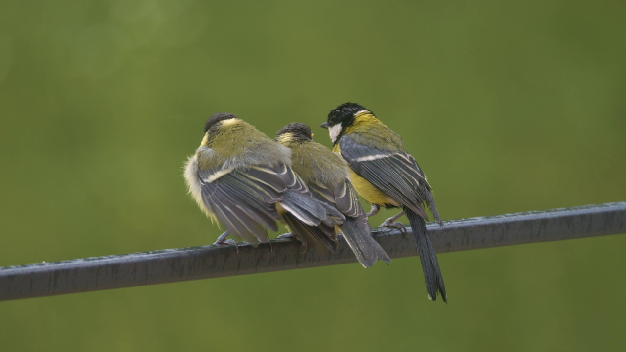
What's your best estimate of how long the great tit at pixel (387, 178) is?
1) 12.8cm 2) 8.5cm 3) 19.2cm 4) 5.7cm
1) 12.8cm
